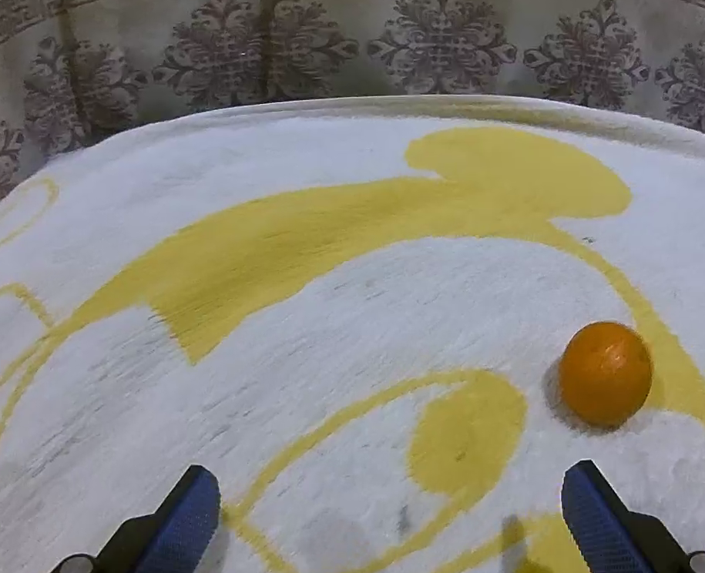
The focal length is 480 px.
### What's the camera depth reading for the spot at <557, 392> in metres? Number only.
0.17

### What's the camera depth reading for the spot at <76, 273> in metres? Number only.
0.23

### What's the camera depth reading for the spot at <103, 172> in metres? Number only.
0.31

